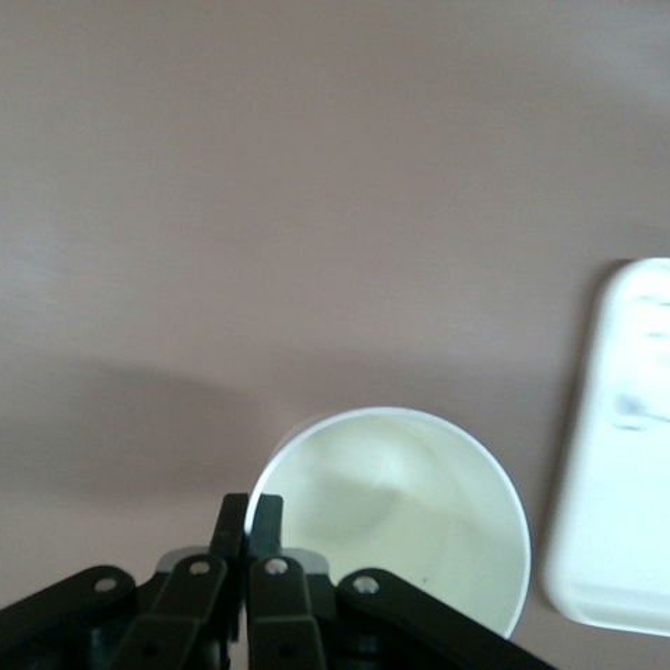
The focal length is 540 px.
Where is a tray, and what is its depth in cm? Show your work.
Location: (651, 447)
Opposite edges: (633, 261), (633, 631)
Size in pixels = 631 - 261 = 370 px
True size ≈ 22.2 cm
Depth = focal length · true size / size in pixels = 540 · 22.2 / 370 = 32.4 cm
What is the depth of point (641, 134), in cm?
32.5
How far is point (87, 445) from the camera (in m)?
0.286
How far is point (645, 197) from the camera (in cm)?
32.7
